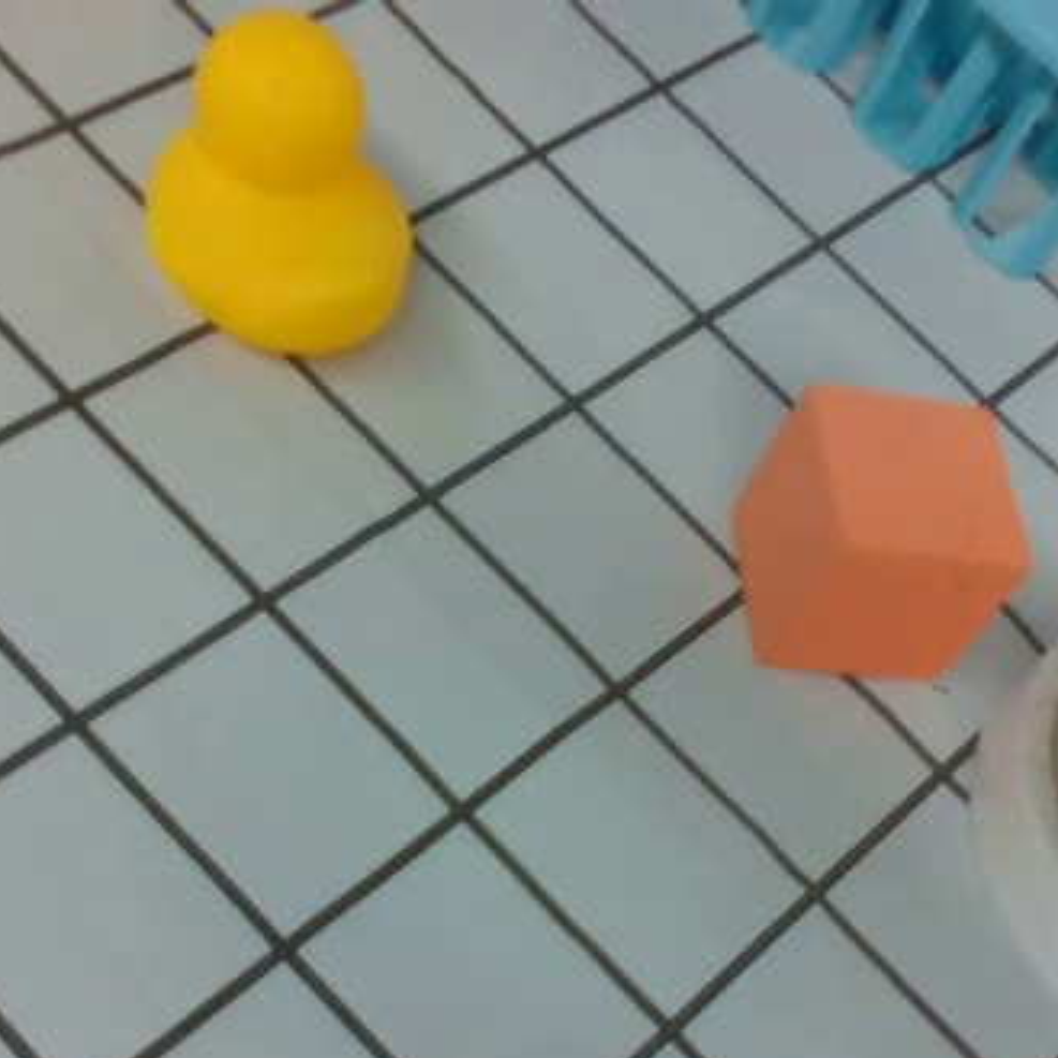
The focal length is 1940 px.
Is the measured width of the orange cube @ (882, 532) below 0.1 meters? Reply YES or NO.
YES.
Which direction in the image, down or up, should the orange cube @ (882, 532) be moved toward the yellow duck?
Up.
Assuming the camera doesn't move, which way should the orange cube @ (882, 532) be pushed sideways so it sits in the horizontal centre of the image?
Left.
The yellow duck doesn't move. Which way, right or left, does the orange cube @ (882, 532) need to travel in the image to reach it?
Left.
